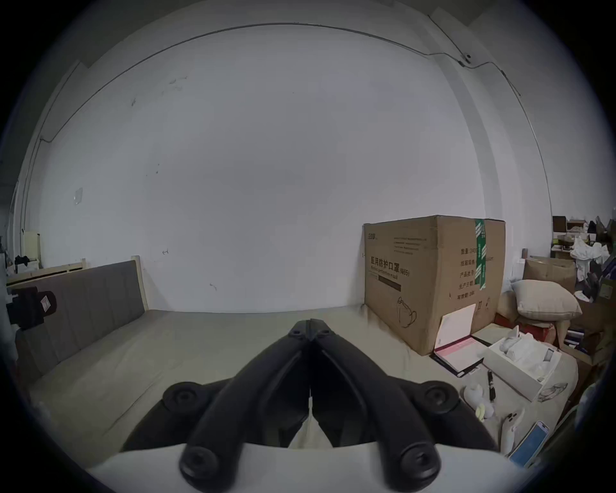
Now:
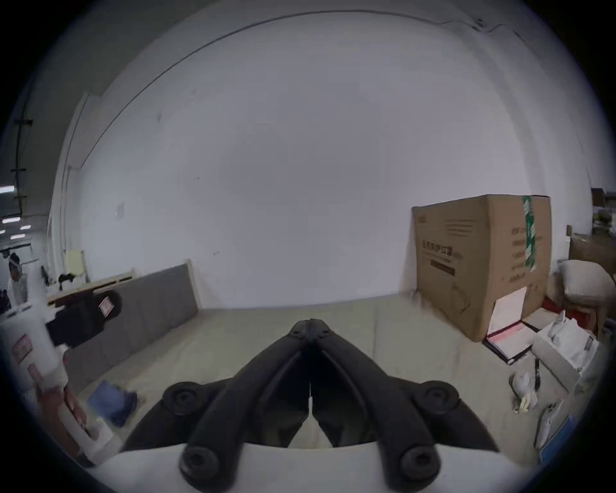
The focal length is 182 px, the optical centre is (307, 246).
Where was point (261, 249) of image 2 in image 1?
[210, 253]
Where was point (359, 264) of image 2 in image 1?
[307, 276]
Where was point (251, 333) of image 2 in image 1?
[194, 338]
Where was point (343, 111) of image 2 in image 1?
[310, 124]
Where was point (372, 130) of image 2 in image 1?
[334, 146]
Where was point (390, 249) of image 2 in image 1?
[339, 262]
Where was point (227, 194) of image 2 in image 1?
[183, 192]
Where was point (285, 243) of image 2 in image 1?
[234, 248]
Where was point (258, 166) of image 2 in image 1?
[218, 168]
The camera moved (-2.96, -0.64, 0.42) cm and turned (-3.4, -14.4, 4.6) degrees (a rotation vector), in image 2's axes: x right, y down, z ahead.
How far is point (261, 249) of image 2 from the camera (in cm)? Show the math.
In image 1: (210, 253)
Lens distortion: too large to triangulate
Estimated depth ≈ 109.6 cm
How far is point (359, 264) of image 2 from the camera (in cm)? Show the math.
In image 1: (307, 276)
Lens distortion: small
Corrected for the turn = (307, 276) rotated by (3.4, 14.4, -4.6) degrees = (356, 264)
Parallax in x = 356 − 359 = -3 px, too small to triangulate
Estimated depth ≈ 103.0 cm
